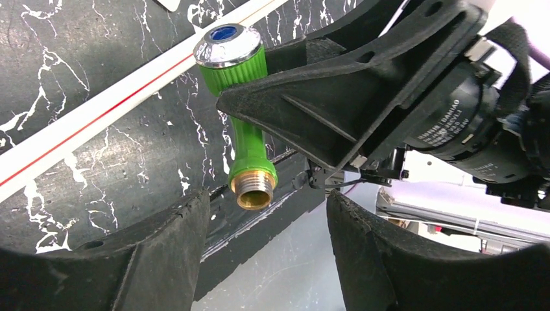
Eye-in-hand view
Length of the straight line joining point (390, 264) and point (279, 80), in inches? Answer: 4.1
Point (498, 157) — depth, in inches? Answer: 6.9
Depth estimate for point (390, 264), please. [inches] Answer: 2.7
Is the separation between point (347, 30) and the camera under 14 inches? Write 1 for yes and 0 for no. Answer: 1
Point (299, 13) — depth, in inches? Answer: 17.6
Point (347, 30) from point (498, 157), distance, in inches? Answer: 4.9
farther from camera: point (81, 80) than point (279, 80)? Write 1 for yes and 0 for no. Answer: 1
